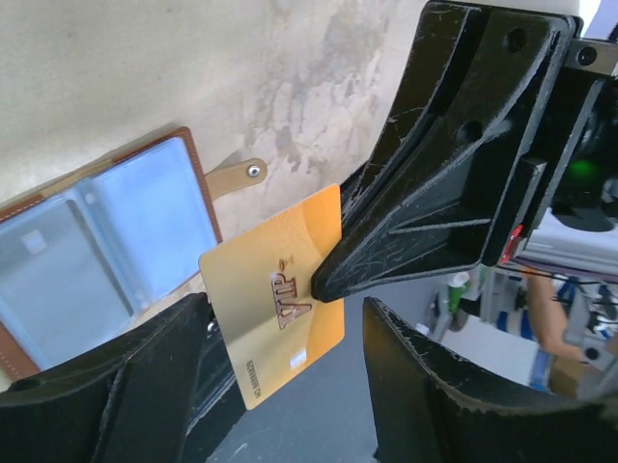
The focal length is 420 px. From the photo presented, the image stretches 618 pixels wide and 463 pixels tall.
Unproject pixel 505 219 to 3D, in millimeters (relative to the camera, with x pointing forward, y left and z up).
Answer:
(171, -81, 5)

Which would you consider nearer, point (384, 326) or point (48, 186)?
point (384, 326)

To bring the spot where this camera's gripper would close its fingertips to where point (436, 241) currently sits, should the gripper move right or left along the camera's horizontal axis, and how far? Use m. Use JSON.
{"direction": "right", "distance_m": 0.065}

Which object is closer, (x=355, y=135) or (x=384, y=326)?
(x=384, y=326)

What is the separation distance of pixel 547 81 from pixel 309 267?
109 millimetres

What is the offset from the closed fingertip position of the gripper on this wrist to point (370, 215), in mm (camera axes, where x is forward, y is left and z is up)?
(4, -32, 31)

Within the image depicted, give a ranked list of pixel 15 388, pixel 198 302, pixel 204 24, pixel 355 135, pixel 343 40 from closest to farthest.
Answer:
1. pixel 15 388
2. pixel 198 302
3. pixel 204 24
4. pixel 343 40
5. pixel 355 135

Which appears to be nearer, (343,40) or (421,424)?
(421,424)

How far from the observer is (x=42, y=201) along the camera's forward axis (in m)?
0.21

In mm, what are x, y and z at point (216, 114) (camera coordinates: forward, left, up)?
(305, 68, 86)

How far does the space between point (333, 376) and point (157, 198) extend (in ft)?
1.21

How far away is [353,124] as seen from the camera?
0.48m

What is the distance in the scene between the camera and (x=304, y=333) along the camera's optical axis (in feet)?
0.54

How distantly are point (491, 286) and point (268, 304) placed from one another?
1404mm

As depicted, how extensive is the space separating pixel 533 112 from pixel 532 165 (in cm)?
2.0

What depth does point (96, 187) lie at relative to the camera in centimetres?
23.0

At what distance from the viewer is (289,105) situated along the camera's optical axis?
1.226ft

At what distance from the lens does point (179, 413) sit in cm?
10.5

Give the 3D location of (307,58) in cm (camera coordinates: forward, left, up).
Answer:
(38.5, 0.2, 16.1)

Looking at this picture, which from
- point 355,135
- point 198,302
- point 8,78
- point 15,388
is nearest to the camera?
point 15,388

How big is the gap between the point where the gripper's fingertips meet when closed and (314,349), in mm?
39

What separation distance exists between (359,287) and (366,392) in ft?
1.77

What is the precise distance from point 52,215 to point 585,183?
0.940 feet

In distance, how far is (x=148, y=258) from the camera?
264 millimetres

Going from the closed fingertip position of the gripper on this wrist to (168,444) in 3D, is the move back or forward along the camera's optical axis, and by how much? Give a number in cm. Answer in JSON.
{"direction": "back", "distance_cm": 5.1}

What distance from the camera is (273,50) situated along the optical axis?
34.4 centimetres

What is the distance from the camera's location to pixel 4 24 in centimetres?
18.9
